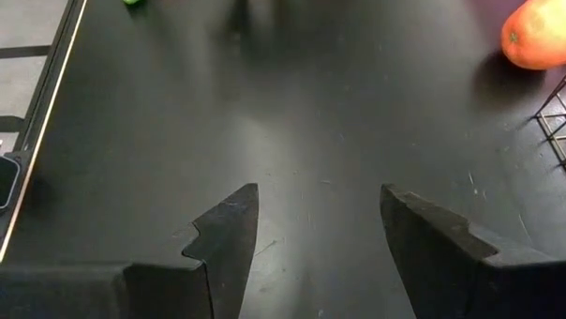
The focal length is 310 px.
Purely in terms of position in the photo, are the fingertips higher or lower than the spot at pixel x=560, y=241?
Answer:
higher
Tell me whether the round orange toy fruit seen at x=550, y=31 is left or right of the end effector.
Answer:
right
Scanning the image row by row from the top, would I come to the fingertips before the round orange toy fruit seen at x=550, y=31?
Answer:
no
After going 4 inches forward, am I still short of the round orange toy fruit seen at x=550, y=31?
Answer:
yes
